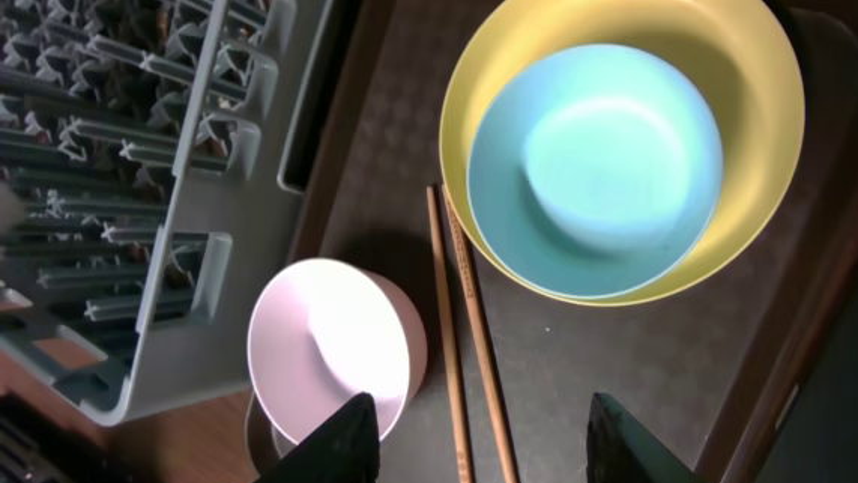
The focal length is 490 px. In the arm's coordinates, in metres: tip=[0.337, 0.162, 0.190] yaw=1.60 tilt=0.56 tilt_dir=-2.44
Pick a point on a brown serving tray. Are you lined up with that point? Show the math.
Brown serving tray: pixel (682, 351)
Spot straight below the gripper: (603, 318)
Offset right in the picture ≈ 0.043 m
Offset up in the picture ≈ -0.016 m
Picture right, in the arm's axes = (cos(yaw), sin(yaw)) = (cos(1.60), sin(1.60)) = (-0.029, 1.000)
Picture up, in the arm's axes = (-sin(yaw), cos(yaw)) = (-1.000, -0.029)
Move = offset right * picture right + offset up * picture up = 0.043 * (-0.029, 1.000) + (-0.016) * (-1.000, -0.029) = (0.015, 0.043) m
Target = tip + move = (0.337, 0.162) + (0.015, 0.043) = (0.352, 0.205) m
Length of the move = sqrt(0.015^2 + 0.043^2) = 0.046 m
Lined up (within 0.02 m)? 0.046 >= 0.02, so no
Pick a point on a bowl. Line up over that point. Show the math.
Bowl: pixel (595, 170)
Spot straight below the gripper: (603, 318)
Offset right in the picture ≈ -0.004 m
Offset up in the picture ≈ 0.084 m
Picture right, in the arm's axes = (cos(yaw), sin(yaw)) = (cos(1.60), sin(1.60)) = (-0.029, 1.000)
Picture up, in the arm's axes = (-sin(yaw), cos(yaw)) = (-1.000, -0.029)
Move = offset right * picture right + offset up * picture up = -0.004 * (-0.029, 1.000) + 0.084 * (-1.000, -0.029) = (-0.084, -0.006) m
Target = tip + move = (0.337, 0.162) + (-0.084, -0.006) = (0.253, 0.156) m
Length of the move = sqrt((-0.084)^2 + (-0.006)^2) = 0.084 m
Lined up to begin with (within 0.02 m)? 0.084 >= 0.02, so no
